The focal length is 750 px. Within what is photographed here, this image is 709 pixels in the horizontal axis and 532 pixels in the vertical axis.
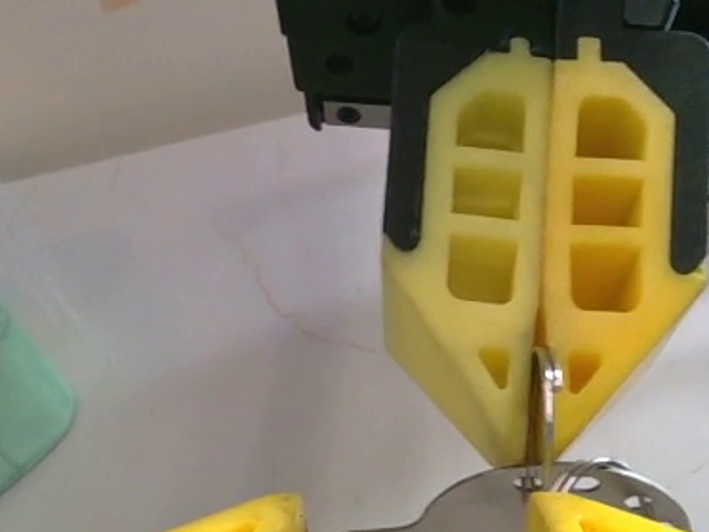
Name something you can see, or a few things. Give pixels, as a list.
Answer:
- ring [546,399]

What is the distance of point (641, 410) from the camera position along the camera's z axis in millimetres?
324

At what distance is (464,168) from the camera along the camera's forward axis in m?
0.116

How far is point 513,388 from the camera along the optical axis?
0.109 metres

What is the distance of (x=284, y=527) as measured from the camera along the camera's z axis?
0.084 meters

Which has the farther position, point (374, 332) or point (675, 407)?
point (374, 332)

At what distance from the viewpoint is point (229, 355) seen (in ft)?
1.457

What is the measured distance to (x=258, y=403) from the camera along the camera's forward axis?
40.5 centimetres

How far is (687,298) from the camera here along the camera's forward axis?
10.9 centimetres

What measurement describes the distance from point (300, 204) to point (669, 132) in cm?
44.7

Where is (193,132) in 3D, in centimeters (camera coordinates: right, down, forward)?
(-16.7, -13.9, 79.2)

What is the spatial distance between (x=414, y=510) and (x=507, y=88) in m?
0.243

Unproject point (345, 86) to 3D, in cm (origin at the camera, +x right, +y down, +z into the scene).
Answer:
(-0.2, -3.8, 16.0)

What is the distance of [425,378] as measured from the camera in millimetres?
122

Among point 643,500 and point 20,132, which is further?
point 20,132

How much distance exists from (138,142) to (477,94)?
2.422 feet

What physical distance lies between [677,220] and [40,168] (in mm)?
839

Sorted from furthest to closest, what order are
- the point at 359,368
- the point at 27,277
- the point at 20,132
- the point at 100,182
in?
the point at 20,132 > the point at 100,182 > the point at 27,277 > the point at 359,368
